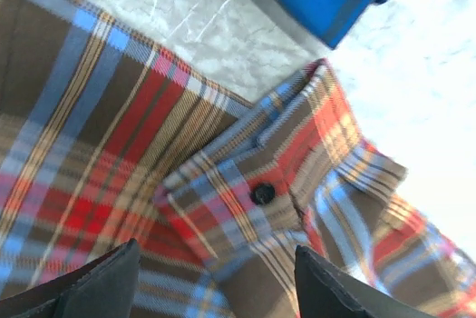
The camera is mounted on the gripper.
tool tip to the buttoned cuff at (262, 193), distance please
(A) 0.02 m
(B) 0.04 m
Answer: (B)
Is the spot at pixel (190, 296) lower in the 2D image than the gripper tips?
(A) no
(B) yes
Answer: (B)
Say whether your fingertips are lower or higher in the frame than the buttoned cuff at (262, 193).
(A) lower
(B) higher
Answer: (A)
